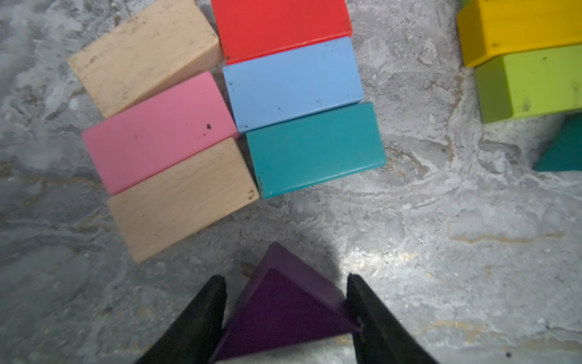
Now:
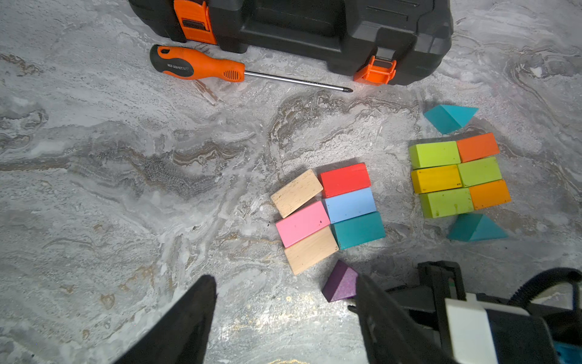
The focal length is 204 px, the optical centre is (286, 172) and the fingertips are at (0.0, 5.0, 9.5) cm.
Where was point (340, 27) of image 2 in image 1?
out of view
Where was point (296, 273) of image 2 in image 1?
[139, 259]
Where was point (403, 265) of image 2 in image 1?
[425, 233]
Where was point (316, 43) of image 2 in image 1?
out of view
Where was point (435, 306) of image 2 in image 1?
out of view
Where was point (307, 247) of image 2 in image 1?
[172, 192]
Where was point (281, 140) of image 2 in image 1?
out of view
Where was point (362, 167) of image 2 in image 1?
out of view
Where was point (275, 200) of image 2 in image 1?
[80, 68]
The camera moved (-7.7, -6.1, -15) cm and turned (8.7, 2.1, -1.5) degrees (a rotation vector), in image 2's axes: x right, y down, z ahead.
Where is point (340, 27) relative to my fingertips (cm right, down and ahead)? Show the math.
Same point in image 1: out of view, so can't triangulate
Depth ≈ 23.5 cm
Right of the camera ≈ 6.2 cm
Down from the camera ≈ -15.6 cm
From the fingertips = (right, down, depth) - fingertips = (6.2, -15.6, 23.5) - (0.0, 5.0, 9.5) = (6.2, -20.6, 14.0) cm
If I closed now, would that point be between the fingertips? no
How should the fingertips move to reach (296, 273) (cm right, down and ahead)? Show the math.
Same point in image 1: (139, 259)
Lens distortion: small
Corrected for the turn = (139, 259) rotated by (-8.7, -2.1, 1.5) degrees = (112, 297)
Disparity in x = 112 - 296 = -184 px
Pixels from centre = 112 - 286 = -174 px
Depth = (focal length × move right - pixels from centre × move ahead) / disparity = (204 × (-7.7) - (-174) × (-15)) / (-184) = (-1570.8 - 2610) / (-184) = -4180.8 / (-184) = 22.7 cm
Right of the camera ≈ 1.1 cm
Down from the camera ≈ 10.6 cm
From the fingertips = (right, down, depth) - fingertips = (1.1, 10.6, 22.7) - (0.0, 5.0, 9.5) = (1.1, 5.6, 13.2) cm
If I closed now, would that point be between the fingertips? no
